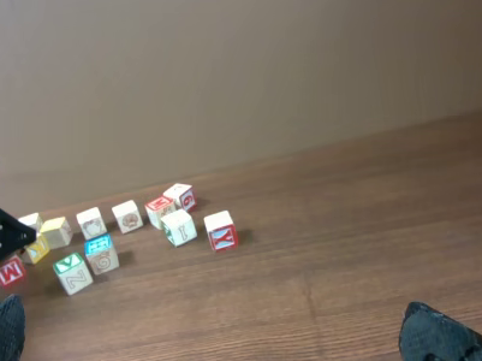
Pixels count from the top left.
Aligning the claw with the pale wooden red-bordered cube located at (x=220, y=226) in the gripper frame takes 0.3in right and 6.2in down.
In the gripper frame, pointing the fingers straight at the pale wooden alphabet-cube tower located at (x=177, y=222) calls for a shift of 1.7in left and 6.7in down.
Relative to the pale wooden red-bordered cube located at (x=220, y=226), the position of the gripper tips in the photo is lower.
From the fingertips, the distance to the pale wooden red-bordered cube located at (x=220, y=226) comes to 13.3in.
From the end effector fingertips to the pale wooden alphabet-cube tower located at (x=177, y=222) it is 14.6in.
